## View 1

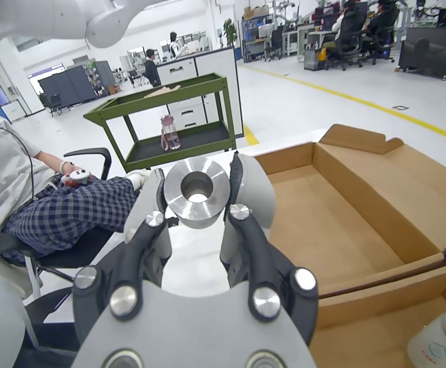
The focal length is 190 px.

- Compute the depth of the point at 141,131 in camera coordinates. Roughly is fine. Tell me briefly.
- Close to 2.8 m.
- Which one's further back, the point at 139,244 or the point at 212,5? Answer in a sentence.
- It's the point at 212,5.
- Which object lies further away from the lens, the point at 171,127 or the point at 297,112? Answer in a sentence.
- The point at 297,112 is the farther one.
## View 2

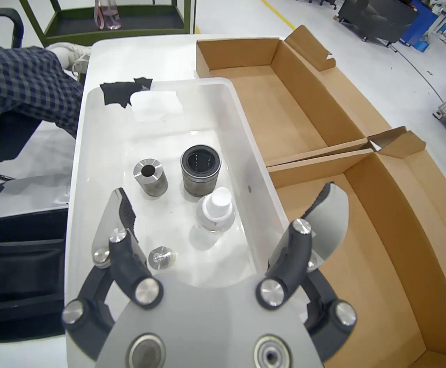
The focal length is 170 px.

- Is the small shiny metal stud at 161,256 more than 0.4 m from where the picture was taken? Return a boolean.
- False
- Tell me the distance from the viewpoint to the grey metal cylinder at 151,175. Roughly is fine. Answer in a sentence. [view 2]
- That's 0.2 m.
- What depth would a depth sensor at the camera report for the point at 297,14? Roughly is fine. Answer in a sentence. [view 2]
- The depth is 2.5 m.
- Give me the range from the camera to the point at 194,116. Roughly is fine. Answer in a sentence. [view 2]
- The depth is 0.3 m.
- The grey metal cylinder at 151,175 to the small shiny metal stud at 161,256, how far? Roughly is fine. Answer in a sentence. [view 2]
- I get 0.1 m.
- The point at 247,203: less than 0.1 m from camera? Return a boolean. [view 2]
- False
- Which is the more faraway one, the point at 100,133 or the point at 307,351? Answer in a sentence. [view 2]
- The point at 100,133 is more distant.
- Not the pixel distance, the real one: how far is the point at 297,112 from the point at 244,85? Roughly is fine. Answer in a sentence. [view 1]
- I get 2.1 m.
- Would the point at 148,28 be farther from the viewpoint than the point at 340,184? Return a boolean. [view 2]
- True
